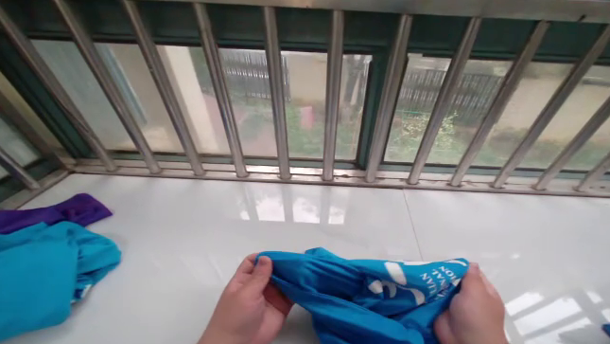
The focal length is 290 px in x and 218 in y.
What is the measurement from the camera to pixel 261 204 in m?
0.799

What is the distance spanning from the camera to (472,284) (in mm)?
318

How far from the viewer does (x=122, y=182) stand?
72.4 cm

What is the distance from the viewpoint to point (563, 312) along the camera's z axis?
0.831m

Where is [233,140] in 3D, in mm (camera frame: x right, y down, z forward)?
(-144, -82, 648)

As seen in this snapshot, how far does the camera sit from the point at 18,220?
20.92 inches

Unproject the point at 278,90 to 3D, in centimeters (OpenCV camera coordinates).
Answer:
(-4.2, -18.3, 55.2)

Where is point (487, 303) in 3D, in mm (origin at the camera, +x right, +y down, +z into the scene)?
(209, 197, 291)

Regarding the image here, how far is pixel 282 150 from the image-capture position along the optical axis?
25.61 inches

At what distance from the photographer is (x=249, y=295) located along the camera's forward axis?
322 mm

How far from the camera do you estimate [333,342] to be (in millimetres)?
310

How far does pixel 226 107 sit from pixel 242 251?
1.225ft

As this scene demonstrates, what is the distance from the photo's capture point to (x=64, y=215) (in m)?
0.570

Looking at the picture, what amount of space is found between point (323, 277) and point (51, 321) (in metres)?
0.362
